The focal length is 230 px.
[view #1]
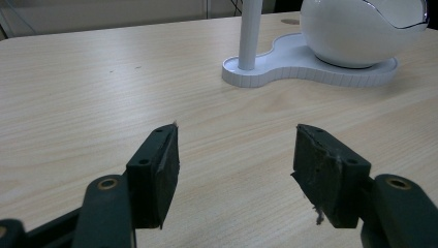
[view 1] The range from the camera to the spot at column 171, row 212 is 13 cm.
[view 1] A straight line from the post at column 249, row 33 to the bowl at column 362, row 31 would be 11 cm long.
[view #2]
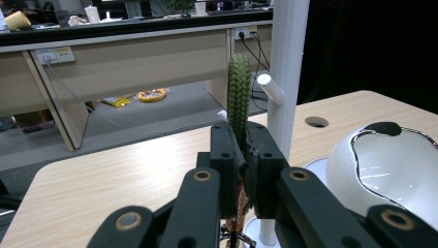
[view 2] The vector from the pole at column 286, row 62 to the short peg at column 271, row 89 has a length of 5 cm.
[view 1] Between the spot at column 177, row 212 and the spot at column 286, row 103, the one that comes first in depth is the spot at column 177, row 212.
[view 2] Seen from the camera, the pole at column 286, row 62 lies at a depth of 14 cm.
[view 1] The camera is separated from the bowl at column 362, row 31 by 23 cm.
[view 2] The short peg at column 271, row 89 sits 10 cm from the camera.
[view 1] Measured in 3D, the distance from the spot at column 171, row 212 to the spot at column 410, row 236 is 12 cm.
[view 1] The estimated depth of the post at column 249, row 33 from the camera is 24 cm.
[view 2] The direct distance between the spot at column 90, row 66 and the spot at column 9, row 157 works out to 88 cm.
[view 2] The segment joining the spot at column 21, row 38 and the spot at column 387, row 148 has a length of 151 cm.
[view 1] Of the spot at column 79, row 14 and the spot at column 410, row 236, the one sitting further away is the spot at column 79, row 14.
